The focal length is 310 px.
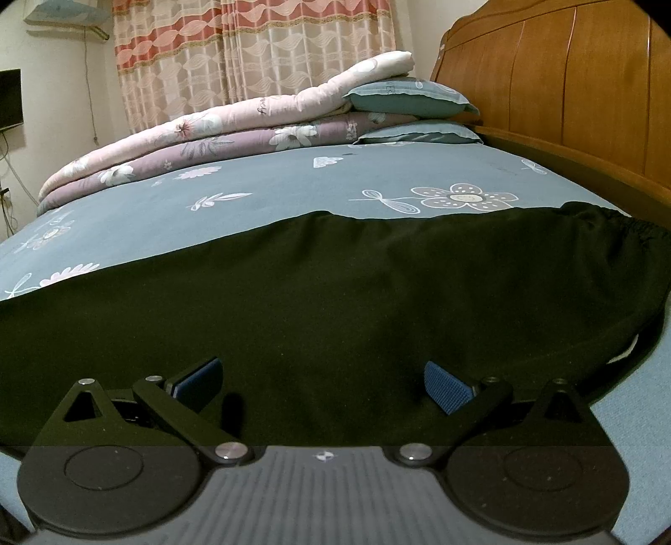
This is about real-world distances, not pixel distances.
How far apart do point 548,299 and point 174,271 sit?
0.304m

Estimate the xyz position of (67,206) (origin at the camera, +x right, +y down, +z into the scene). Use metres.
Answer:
(-1.046, -0.332, 0.915)

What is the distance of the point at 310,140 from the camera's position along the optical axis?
0.972m

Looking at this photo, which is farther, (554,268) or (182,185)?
(182,185)

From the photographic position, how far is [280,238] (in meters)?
0.286

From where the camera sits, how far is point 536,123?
1.860ft

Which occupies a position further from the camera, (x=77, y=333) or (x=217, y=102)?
(x=217, y=102)

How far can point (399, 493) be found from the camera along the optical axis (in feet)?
0.147

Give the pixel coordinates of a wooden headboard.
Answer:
[566,84]

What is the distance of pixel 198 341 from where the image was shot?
19.0 centimetres

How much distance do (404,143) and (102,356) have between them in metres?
0.943

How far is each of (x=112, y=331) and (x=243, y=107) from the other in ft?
3.314

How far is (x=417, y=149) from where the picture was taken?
0.762 m

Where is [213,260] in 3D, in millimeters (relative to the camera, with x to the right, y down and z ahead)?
(-102, -25, 270)

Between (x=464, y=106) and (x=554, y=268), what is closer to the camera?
(x=554, y=268)

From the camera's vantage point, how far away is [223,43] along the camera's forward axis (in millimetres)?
1810

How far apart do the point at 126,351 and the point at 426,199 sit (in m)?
0.391

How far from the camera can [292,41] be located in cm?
183.2

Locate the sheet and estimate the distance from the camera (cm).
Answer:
[293, 188], 49.7 cm
